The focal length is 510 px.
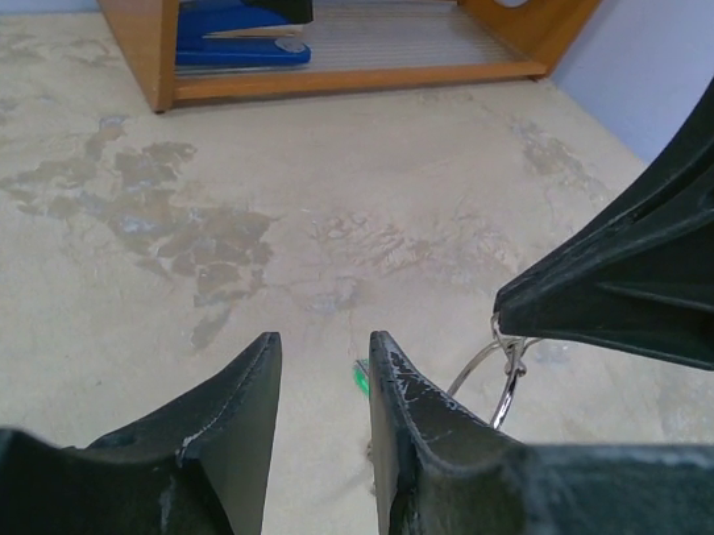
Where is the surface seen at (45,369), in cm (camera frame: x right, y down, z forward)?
(-16.0, 5.2, 26.1)

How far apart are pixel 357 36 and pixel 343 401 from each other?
16.76 inches

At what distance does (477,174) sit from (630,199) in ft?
1.030

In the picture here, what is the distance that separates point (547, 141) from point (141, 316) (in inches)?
18.47

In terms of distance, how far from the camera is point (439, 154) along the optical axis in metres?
0.488

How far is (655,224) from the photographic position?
0.167 metres

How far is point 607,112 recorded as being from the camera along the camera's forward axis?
2.164ft

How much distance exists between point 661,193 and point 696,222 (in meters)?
0.020

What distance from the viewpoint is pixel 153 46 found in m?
0.356

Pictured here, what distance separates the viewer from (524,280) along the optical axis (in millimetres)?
192

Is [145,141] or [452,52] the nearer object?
[145,141]

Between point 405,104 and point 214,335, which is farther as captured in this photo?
point 405,104

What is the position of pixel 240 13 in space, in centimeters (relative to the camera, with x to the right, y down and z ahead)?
(-9.9, -21.5, 42.7)

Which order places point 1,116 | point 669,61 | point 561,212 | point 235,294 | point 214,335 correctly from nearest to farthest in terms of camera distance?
point 214,335 < point 235,294 < point 1,116 < point 561,212 < point 669,61

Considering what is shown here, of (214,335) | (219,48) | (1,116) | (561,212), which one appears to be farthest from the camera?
(561,212)

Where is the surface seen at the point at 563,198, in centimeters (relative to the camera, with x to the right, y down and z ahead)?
(20.7, -7.0, 51.4)

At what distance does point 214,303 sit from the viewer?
12.44 inches

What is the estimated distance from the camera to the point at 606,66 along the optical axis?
64.4 centimetres

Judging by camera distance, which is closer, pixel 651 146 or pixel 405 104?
pixel 405 104

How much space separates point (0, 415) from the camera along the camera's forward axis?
24.2 cm

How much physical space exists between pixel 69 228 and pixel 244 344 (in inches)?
5.15

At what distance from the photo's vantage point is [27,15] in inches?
16.36

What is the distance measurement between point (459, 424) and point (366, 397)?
9.17 inches
